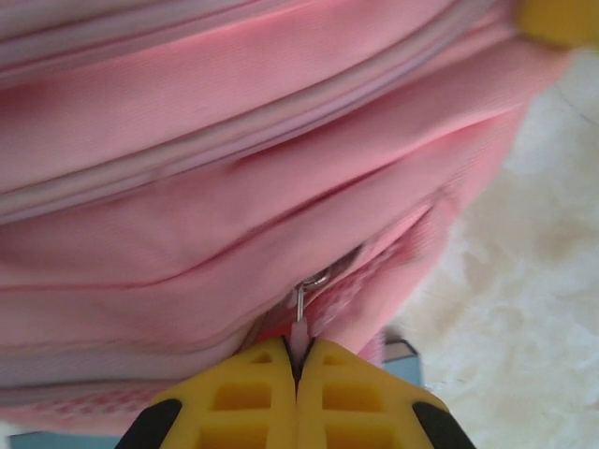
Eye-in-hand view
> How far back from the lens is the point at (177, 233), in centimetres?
Looks like 10.8 centimetres.
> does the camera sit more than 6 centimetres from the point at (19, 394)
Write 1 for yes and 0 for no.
1
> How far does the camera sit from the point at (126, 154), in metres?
The depth is 0.099 metres.
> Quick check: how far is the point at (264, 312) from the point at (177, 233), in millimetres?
Estimated: 35 millimetres.
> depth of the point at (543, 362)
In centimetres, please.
16.6 centimetres from the camera.
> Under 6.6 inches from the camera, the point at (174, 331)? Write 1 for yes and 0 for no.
1
